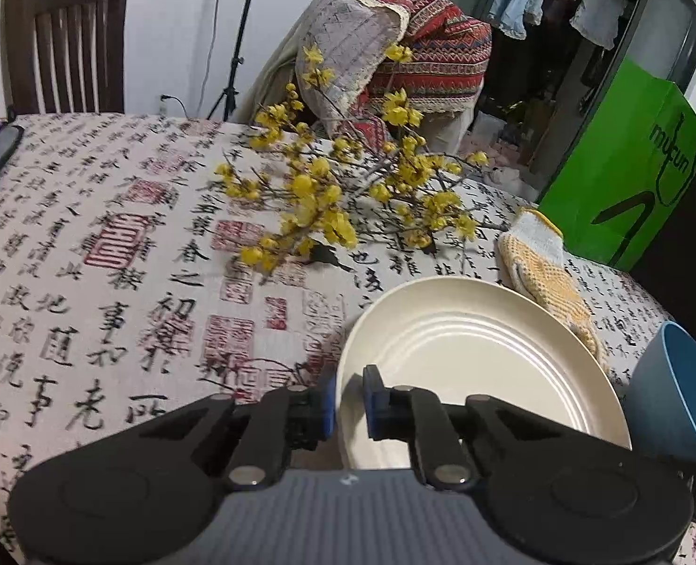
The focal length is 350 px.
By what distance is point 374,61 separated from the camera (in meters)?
0.571

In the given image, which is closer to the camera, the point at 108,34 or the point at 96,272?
the point at 96,272

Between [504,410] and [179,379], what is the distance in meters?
0.139

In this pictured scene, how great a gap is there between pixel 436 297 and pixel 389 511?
0.563ft

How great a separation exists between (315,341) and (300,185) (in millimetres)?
84

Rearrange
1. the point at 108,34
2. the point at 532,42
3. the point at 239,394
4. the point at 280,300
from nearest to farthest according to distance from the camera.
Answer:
the point at 239,394 → the point at 280,300 → the point at 108,34 → the point at 532,42

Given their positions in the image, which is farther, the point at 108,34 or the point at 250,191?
the point at 108,34

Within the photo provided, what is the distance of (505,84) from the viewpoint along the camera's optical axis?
2.824m

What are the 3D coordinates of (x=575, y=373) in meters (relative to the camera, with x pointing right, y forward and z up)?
(0.156, 0.199, -0.062)

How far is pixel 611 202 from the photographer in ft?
1.092

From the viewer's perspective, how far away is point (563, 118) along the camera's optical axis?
2800 millimetres

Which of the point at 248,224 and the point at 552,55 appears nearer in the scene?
the point at 248,224

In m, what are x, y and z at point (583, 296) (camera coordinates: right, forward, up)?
(0.258, 0.322, -0.014)

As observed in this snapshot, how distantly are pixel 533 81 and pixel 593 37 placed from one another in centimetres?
111.1

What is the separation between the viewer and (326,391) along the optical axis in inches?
4.13

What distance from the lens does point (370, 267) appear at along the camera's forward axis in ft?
0.807

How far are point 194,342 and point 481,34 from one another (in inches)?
38.10

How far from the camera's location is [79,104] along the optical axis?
1.718 feet

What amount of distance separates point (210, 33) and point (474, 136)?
278.4 cm

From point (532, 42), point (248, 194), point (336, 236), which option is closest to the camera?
point (336, 236)

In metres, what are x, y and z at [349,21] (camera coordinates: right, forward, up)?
(0.002, 0.584, 0.543)

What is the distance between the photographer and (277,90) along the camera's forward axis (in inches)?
32.10

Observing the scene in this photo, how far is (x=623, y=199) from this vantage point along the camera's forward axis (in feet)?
1.079
